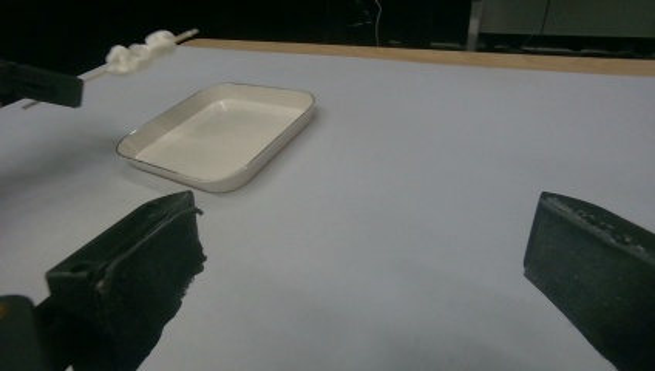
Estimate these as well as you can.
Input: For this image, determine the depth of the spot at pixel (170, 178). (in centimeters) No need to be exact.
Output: 28
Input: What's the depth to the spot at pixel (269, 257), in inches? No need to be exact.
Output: 8
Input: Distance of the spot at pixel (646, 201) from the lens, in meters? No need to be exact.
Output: 0.20
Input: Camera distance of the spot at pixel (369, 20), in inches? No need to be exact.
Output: 71
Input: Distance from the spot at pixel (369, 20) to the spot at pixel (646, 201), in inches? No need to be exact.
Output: 72
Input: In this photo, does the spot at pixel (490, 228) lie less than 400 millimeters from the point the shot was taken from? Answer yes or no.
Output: yes
